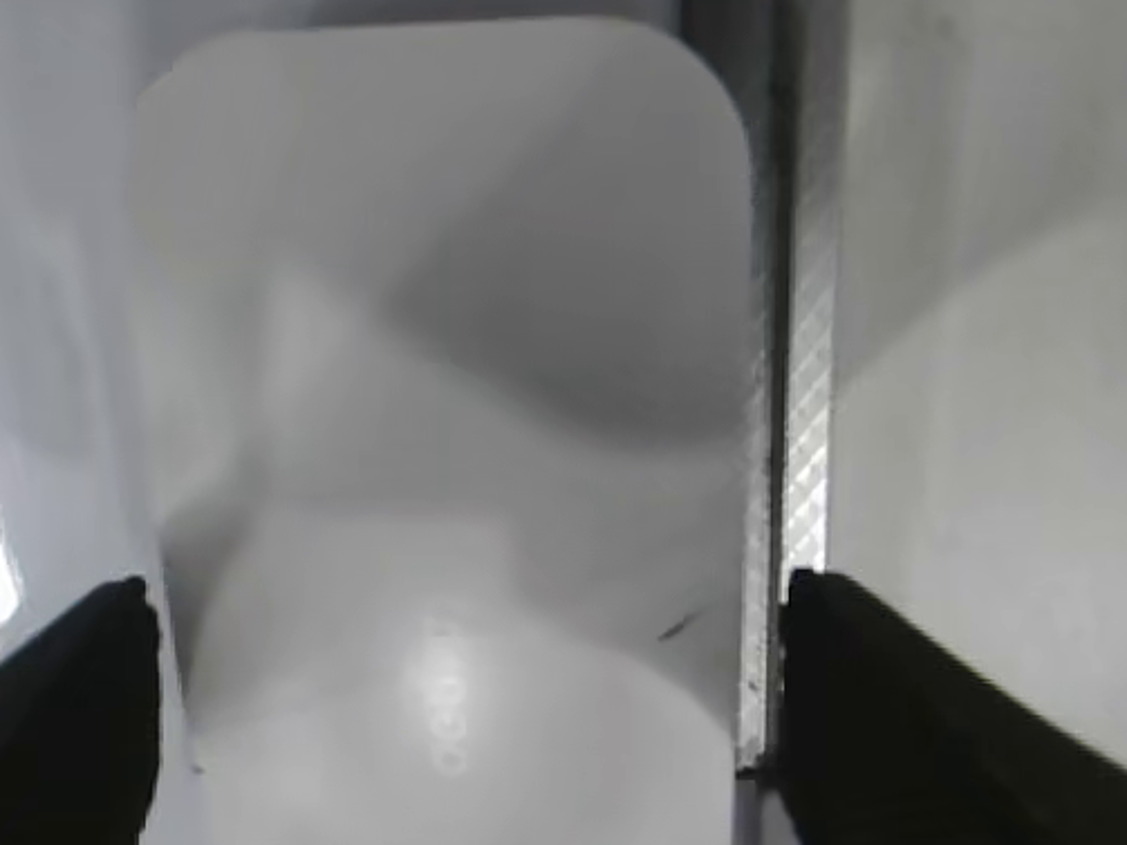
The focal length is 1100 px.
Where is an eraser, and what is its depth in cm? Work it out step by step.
Location: (449, 368)
Endpoints: (155, 505), (744, 505)
Size in pixels = 744 - 155 = 589 px
True size ~ 6.0 cm
Depth = focal length * true size / size in pixels = 1100 * 6.0 / 589 = 11.2 cm
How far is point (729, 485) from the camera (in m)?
0.106
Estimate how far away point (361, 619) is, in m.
0.115
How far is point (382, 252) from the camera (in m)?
0.105
